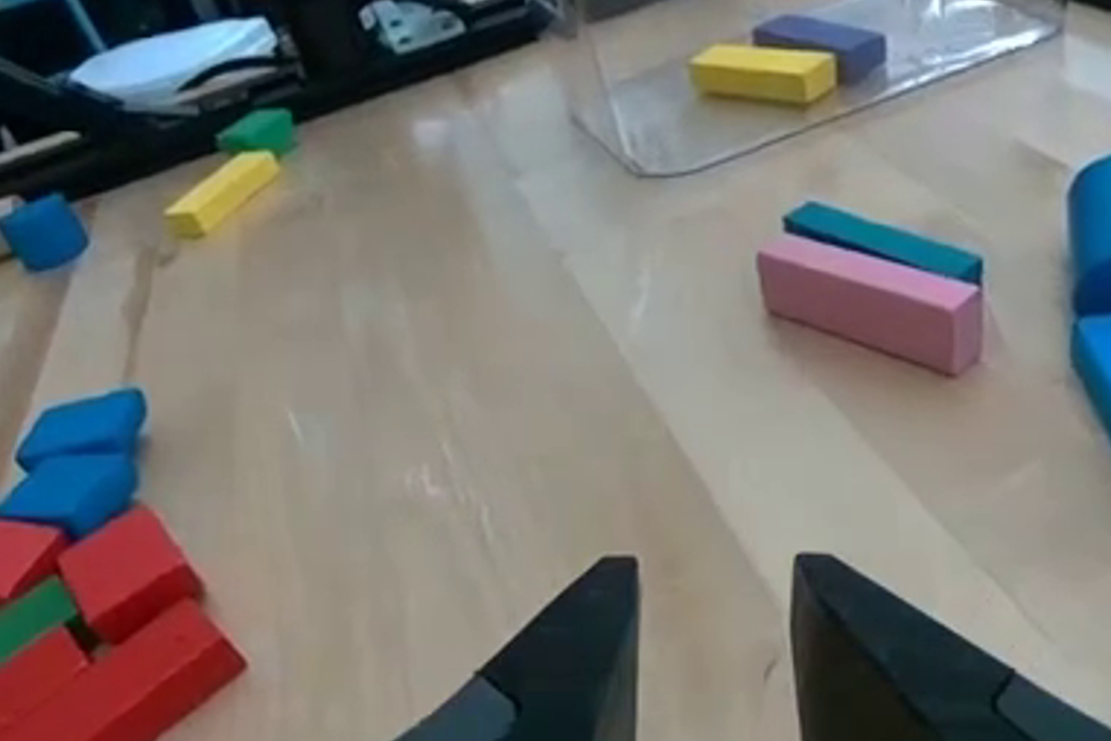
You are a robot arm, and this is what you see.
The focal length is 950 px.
**To move the pink bar toward the middle of the image, do I slide it left or right?
Options: left | right**
left

**Would light from a torch held at the pink bar have to travel left or right across the picture to reach the yellow block located at [220, 194]?
Options: left | right**
left

**If the arm carries something sideways from the yellow block located at [220, 194] to the purple block located at [809, 33], which direction does it move across the picture, left or right?
Options: left | right**
right

**Suppose a leash fixed at the camera lets a toy go as far as the purple block located at [809, 33] at most. Could the toy get to the pink bar?
Options: no | yes**
yes

**Comparing closeness to the camera, which of these claims is accurate: the pink bar is nearer or the yellow block located at [220, 194] is nearer?
Options: the pink bar is nearer | the yellow block is nearer**
the pink bar is nearer

**If the items were listed from top to bottom as they appear in the image, would the yellow block located at [220, 194] come before the pink bar?
Options: yes | no**
yes

